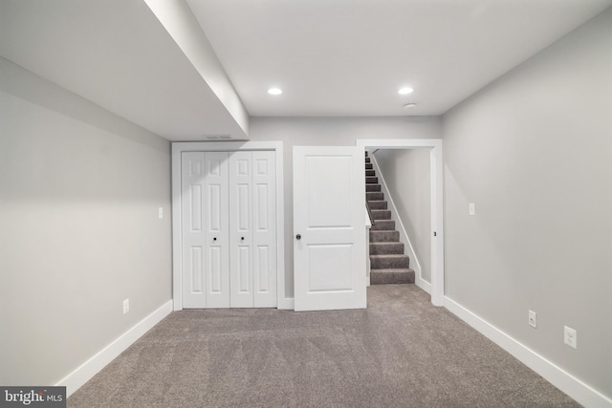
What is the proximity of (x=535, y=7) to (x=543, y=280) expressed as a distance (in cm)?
173

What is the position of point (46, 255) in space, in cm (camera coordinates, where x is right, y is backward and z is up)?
(-156, -158, -31)

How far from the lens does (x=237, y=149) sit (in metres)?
3.12

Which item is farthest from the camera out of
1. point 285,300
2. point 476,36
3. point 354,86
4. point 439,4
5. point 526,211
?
point 285,300

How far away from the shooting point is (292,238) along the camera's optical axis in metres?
3.15

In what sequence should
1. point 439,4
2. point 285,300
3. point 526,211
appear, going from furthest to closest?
point 285,300
point 526,211
point 439,4

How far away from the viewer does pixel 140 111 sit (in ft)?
6.83

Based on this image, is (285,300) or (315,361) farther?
(285,300)

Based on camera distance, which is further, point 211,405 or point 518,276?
point 518,276

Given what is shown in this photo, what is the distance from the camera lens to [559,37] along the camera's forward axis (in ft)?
5.59

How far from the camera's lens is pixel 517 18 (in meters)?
1.51

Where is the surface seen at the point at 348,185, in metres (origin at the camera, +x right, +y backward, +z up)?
(0.50, -3.09, 0.21)

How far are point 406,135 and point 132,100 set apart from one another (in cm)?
278

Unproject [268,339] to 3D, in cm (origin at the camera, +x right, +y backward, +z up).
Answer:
(-34, -238, -123)

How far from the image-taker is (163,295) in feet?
9.65

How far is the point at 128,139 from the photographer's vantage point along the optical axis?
2.34 meters

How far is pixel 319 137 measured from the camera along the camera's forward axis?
316 centimetres

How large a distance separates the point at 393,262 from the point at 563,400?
253 cm

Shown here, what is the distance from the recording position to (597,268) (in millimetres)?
1529

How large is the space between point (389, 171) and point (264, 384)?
4283 millimetres

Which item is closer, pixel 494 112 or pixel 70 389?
pixel 70 389

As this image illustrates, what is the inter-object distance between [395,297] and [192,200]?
2.81 meters

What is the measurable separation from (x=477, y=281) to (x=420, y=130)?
5.84ft
